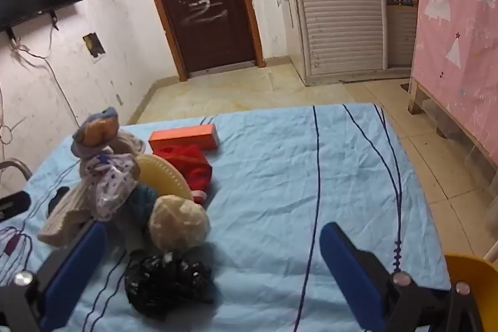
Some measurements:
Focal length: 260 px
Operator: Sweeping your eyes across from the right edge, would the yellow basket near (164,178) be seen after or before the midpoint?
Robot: after
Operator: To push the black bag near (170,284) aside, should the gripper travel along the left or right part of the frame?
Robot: left
